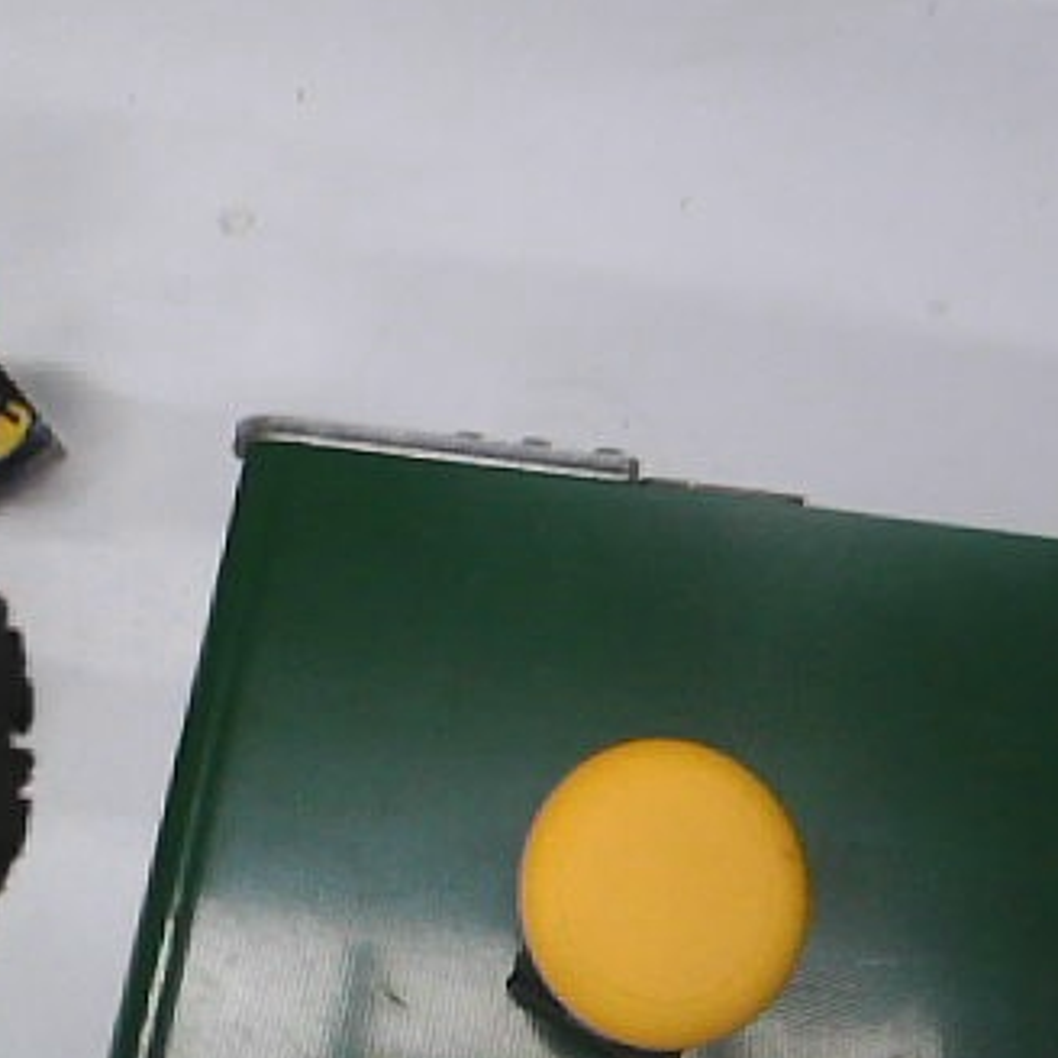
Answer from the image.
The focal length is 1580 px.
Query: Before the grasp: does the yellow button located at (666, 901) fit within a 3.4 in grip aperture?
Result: yes
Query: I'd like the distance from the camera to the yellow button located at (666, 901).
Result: around 8.7 in
